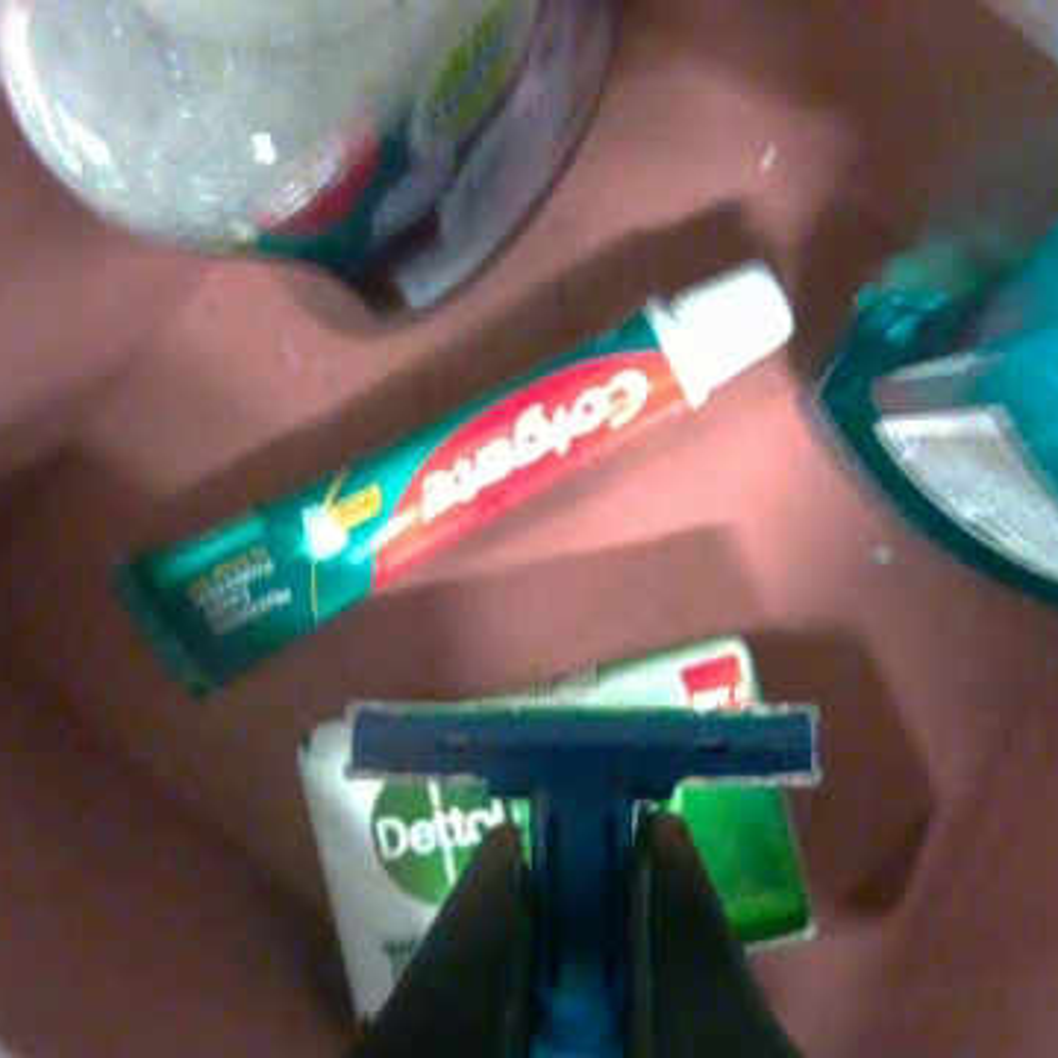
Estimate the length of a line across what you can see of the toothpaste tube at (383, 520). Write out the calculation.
Real span ≈ 14.5 cm
Endpoints: (148, 635), (793, 321)
Apparent span = sqrt((793 - 148)^2 + (635 - 321)^2) = 717 px
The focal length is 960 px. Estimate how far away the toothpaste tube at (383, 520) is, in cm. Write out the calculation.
Depth = focal length * real span / apparent span = 960 * 14.5 / 717 = 19.4 cm
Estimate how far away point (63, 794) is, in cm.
18.8
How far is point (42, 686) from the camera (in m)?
0.209
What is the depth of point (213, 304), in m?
0.202
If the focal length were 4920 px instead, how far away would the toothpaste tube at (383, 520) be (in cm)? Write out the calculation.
Depth = focal length * real span / apparent span = 4920 * 14.5 / 717 = 99.5 cm
